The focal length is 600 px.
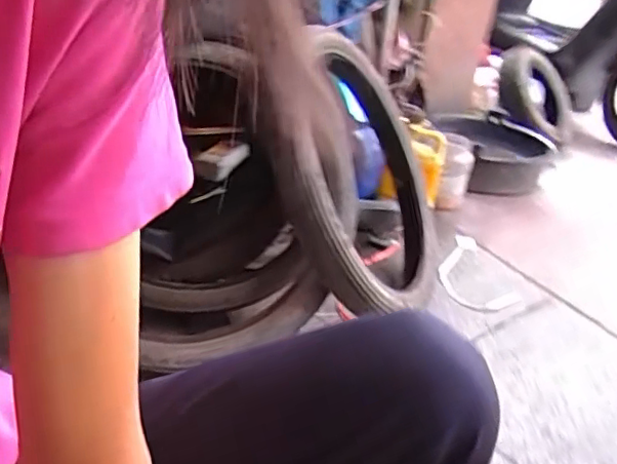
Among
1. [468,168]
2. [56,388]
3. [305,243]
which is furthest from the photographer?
[468,168]

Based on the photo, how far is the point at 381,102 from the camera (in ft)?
4.46

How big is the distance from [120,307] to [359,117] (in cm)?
123.5

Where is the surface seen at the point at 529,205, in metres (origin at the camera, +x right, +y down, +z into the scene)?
(0.703, -0.083, 1.902)

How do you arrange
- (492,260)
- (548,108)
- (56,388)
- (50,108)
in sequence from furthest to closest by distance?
1. (548,108)
2. (492,260)
3. (56,388)
4. (50,108)

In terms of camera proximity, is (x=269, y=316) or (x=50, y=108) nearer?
(x=50, y=108)

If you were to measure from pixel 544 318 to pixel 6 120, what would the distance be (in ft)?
3.96

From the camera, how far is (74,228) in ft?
0.82

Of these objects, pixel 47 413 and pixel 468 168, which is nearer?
pixel 47 413

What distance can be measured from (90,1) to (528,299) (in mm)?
1242

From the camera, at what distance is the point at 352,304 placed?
94.4cm

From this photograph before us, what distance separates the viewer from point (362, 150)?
5.074 ft

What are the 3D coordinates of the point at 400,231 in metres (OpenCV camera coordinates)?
(0.222, -0.001, 1.444)

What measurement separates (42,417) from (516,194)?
73.26 inches

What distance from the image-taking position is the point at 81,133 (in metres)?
0.24

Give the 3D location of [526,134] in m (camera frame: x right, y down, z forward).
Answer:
(0.767, -0.341, 2.104)

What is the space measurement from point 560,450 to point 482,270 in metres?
0.57

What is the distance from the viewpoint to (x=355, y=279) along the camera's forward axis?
3.062 ft

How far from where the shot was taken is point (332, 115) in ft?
3.65

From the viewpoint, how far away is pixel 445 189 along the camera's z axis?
1641 millimetres

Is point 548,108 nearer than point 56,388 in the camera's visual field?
No

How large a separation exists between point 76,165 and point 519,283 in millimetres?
1259

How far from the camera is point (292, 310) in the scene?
3.158 ft
